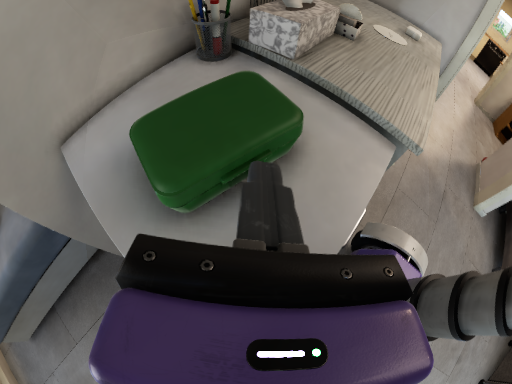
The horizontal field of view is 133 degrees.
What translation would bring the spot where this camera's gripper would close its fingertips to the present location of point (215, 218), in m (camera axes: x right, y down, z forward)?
(-0.056, 0.042, 0.122)

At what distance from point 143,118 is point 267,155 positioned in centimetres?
16.6

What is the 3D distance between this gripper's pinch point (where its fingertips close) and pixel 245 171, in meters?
0.107

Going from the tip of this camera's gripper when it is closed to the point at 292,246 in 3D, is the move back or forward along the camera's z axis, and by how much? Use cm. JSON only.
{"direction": "back", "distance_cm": 7.1}

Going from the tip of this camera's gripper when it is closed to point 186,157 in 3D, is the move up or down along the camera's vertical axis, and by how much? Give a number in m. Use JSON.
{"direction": "up", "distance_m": 0.028}

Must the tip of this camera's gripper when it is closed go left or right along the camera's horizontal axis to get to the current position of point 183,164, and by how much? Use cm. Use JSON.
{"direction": "left", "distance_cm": 8.0}

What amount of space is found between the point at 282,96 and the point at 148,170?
0.624 ft

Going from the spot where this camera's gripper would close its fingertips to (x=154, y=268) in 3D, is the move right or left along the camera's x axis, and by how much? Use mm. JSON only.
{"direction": "left", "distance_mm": 33}

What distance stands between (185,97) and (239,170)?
0.415 ft

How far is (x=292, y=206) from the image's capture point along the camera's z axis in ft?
0.350

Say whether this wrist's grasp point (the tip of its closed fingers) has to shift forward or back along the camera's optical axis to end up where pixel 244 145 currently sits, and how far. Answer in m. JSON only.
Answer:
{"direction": "forward", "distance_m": 0.082}

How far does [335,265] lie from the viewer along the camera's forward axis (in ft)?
0.215

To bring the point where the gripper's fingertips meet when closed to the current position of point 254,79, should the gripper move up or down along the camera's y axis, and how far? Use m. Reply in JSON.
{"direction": "up", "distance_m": 0.150}

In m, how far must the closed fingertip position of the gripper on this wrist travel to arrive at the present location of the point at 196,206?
0.140

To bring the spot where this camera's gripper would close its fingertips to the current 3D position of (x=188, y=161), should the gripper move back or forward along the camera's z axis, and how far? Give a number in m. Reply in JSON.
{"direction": "forward", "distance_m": 0.069}

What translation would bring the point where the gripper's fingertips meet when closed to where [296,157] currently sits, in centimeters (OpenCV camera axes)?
(5.5, -4.2, 16.7)

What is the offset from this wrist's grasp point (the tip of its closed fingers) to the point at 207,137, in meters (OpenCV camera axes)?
(-0.058, -0.052, 0.082)

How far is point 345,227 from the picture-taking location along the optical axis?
0.915 ft

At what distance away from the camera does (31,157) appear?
26.4 centimetres

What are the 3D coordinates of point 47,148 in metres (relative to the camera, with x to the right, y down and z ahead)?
(-0.412, -0.086, 0.290)
